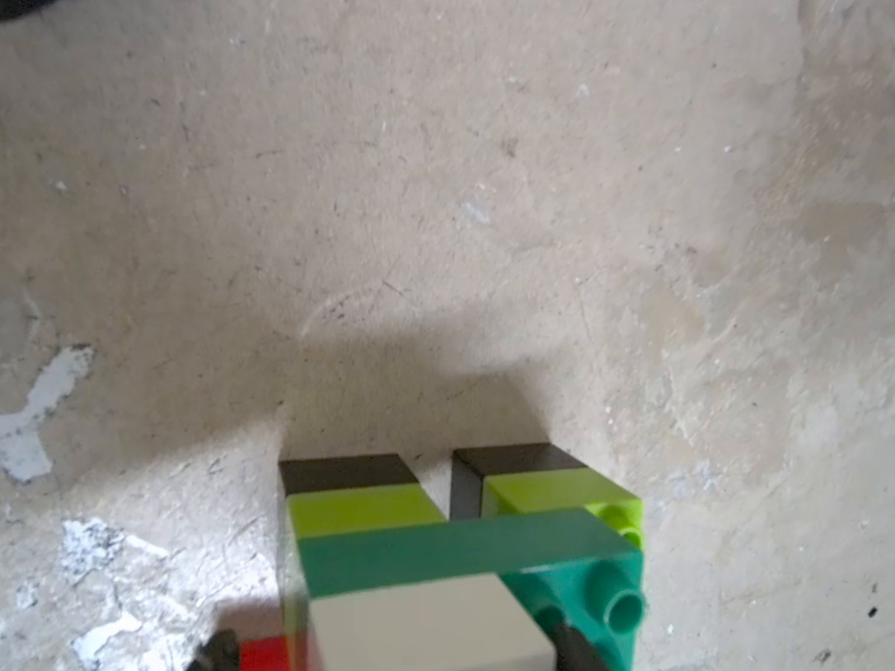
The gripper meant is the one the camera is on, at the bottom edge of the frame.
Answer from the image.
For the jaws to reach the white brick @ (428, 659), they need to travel 0.004 m to the right, 0.019 m up and 0.013 m back.
